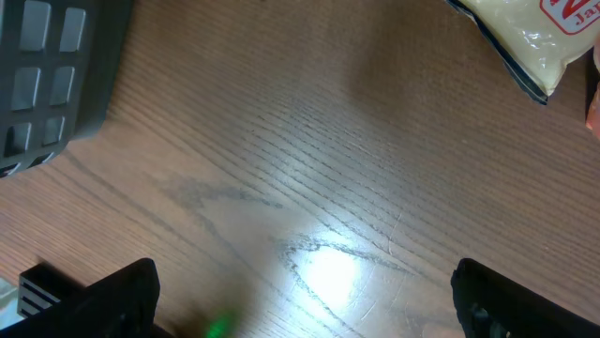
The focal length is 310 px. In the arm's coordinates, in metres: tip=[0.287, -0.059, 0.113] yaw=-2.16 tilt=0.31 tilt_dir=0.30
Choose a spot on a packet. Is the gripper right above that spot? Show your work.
Packet: at (540, 32)
Spot straight below the gripper: (344, 172)
Offset right in the image ≈ 0.087 m
Offset up in the image ≈ 0.082 m
Image right, in the arm's axes = (cos(yaw), sin(yaw)) = (cos(-2.16), sin(-2.16)) = (-0.556, -0.831)
Image up, in the arm's axes = (-sin(yaw), cos(yaw)) = (0.831, -0.556)
Move = offset right × image right + offset up × image up = 0.087 × (-0.556, -0.831) + 0.082 × (0.831, -0.556) = (0.020, -0.118) m
New position = tip + move = (0.287, -0.059) + (0.020, -0.118) = (0.307, -0.177) m
Distance to move = √(0.020² + (-0.118)²) = 0.120 m
Lined up (within 0.02 m)? 0.120 ≥ 0.02, so no
